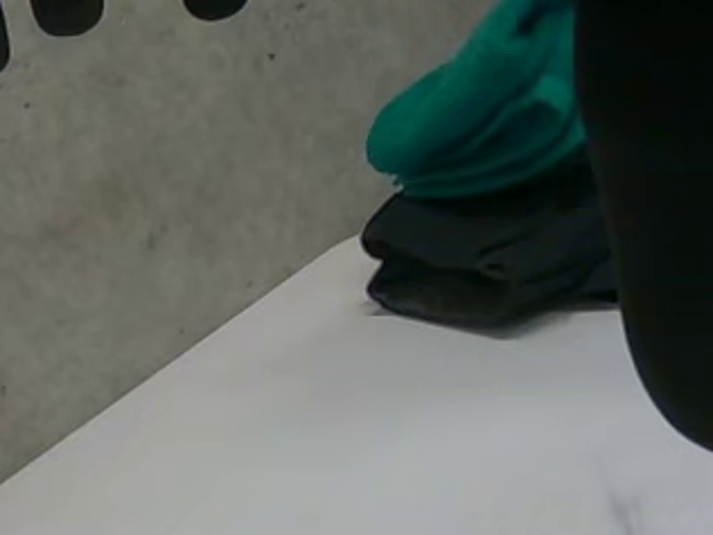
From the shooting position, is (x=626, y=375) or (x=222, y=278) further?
(x=222, y=278)

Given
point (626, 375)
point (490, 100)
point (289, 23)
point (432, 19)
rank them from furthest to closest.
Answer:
point (432, 19) → point (289, 23) → point (490, 100) → point (626, 375)

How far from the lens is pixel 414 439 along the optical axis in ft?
1.599

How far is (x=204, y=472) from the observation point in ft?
1.785

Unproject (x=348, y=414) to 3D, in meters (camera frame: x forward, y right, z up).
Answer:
(0.549, -0.006, -0.091)

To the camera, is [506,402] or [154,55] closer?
[506,402]

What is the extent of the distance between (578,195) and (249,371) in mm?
279

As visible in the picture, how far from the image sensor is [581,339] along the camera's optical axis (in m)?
0.528

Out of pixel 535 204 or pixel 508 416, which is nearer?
pixel 508 416

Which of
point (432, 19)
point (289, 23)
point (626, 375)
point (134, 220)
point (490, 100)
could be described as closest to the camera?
point (626, 375)

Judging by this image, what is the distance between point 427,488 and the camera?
0.436m

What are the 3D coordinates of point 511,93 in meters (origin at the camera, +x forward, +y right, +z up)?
(0.569, 0.092, 0.106)

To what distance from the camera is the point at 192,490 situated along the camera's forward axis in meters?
0.526

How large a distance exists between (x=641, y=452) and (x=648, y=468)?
0.013 metres

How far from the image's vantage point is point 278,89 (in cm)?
93.8

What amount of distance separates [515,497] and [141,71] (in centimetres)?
56.9

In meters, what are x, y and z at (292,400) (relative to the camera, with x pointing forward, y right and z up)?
(0.603, -0.045, -0.091)

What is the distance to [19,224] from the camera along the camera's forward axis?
71.5 centimetres

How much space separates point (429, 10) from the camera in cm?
112.7

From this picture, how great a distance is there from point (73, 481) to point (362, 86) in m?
0.584

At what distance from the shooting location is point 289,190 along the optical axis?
0.937 meters

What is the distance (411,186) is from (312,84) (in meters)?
0.341

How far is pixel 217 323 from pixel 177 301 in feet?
0.171
